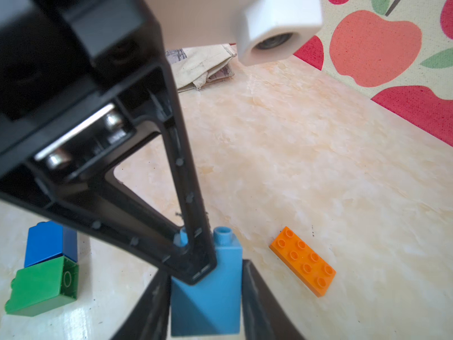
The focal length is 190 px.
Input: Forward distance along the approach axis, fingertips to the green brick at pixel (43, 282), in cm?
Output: About 4.3 cm
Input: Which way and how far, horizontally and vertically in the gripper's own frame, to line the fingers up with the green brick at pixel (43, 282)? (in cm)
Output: 14.3 cm left; 7.5 cm down
